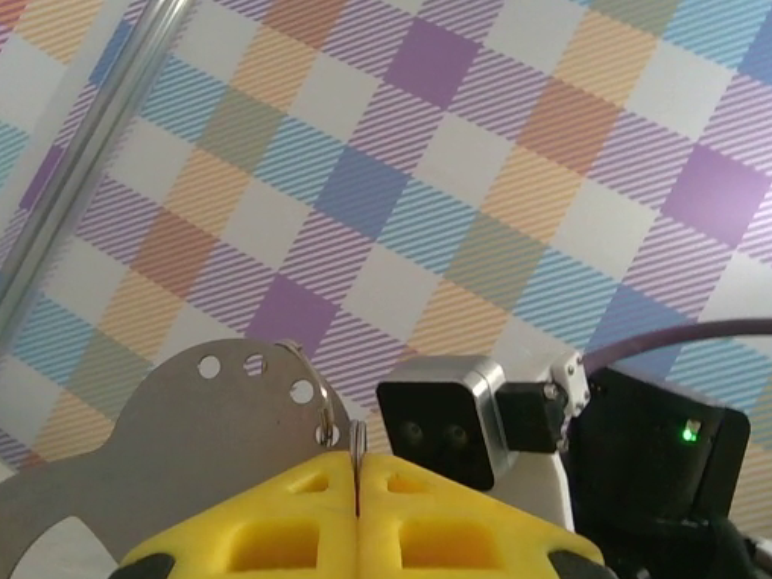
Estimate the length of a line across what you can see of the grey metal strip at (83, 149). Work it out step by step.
Real size ≈ 4.4 cm
Opposite edges: (71, 143), (103, 160)
Size in the image = sqrt((103 - 71)^2 + (160 - 143)^2) = 36 px
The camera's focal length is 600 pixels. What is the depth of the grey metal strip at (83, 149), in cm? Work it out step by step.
Depth = focal length * real size / size in the image = 600 * 4.4 / 36 = 73.3 cm
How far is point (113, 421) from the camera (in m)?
0.74
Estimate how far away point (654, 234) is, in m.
0.66
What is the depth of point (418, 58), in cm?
71.8
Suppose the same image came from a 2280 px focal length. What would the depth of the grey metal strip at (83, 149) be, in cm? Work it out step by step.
Depth = focal length * real size / size in the image = 2280 * 4.4 / 36 = 278.7 cm
